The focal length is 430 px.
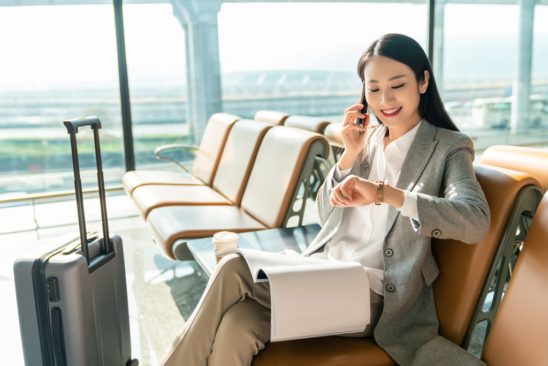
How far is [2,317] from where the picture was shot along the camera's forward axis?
2.14 metres

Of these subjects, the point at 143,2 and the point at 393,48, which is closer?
the point at 393,48

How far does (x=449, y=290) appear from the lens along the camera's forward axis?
1.17 meters

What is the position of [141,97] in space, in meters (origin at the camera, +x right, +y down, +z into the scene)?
(-1.21, -0.77, 3.89)

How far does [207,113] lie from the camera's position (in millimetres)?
4086

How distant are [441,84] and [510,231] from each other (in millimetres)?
4124

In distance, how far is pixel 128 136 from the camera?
153 inches

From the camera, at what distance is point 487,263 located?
3.62ft

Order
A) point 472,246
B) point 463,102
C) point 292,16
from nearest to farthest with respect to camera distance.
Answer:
point 472,246 < point 292,16 < point 463,102

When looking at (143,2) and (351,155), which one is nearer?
(351,155)

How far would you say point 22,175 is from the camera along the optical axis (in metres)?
3.66

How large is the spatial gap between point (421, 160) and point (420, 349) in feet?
1.66

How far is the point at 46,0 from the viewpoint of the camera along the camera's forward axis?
3.46 m

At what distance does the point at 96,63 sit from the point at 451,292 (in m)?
3.53

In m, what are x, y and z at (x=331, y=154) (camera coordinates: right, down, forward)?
(0.33, -0.16, 2.43)

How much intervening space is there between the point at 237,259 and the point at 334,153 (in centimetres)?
152

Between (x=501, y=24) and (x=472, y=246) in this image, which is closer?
(x=472, y=246)

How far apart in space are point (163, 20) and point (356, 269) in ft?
11.1

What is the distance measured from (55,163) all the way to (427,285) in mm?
3466

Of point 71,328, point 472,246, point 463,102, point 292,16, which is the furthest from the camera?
point 463,102

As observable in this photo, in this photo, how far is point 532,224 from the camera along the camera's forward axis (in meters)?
1.04

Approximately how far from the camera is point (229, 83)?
13.4 feet

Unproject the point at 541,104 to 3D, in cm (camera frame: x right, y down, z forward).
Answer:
(318, -93, 508)
